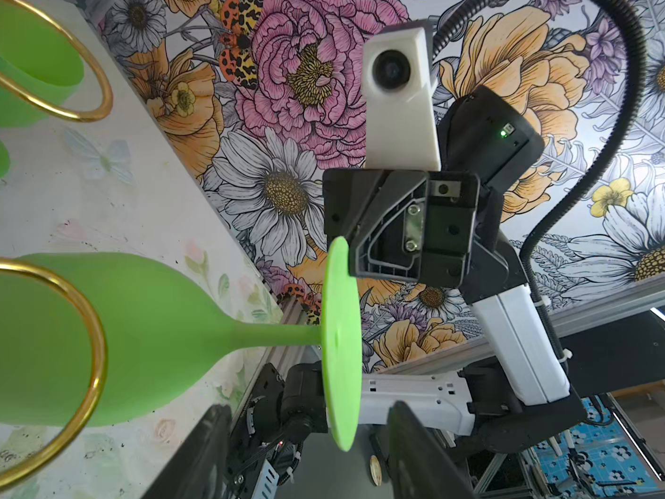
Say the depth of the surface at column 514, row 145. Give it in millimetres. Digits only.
252

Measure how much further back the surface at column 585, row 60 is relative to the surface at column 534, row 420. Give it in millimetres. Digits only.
157

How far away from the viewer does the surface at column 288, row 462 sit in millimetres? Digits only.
542

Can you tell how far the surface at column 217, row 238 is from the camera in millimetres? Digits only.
631

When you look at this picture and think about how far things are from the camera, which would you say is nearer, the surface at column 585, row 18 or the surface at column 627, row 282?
surface at column 585, row 18

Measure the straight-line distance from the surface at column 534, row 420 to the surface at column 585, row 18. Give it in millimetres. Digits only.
563

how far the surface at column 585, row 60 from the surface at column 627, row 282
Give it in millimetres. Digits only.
401

